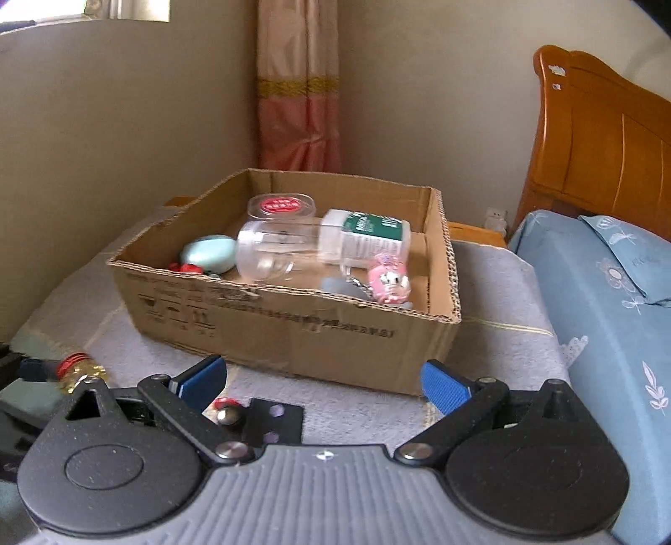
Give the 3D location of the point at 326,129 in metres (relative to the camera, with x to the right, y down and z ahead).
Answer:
(-0.001, -0.461, 0.827)

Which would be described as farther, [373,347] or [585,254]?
[585,254]

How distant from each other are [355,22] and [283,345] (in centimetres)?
113.4

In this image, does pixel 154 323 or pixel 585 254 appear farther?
pixel 585 254

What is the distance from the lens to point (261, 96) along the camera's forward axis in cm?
73.8

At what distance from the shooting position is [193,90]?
21.04 inches

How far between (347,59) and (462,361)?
42.54 inches

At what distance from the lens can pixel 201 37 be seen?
18.88 inches

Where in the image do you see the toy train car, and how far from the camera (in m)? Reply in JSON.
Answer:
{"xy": [269, 419], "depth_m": 0.144}

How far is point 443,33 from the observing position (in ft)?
2.434

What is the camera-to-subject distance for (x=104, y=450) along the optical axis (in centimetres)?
4.6

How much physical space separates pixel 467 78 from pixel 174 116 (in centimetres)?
93.3

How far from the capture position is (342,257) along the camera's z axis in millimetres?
278

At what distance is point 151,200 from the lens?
518 mm

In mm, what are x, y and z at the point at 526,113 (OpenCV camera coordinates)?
(713, -622, 816)

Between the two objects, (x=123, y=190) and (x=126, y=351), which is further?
(x=123, y=190)

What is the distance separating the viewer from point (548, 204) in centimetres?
82.5

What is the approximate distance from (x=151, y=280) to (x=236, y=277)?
99mm
